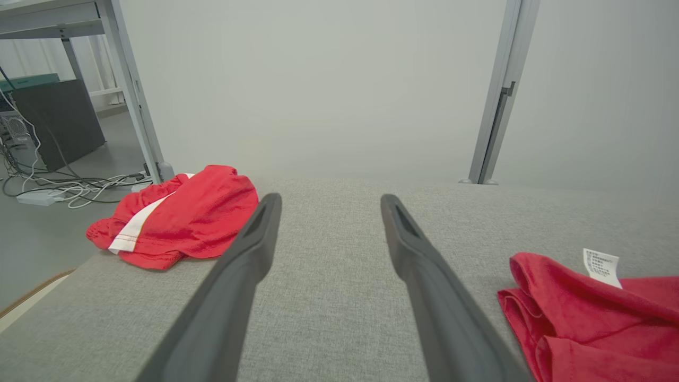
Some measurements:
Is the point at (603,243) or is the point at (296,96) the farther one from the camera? the point at (296,96)
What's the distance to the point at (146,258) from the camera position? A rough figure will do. about 284 mm
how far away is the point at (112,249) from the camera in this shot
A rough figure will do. about 280 mm
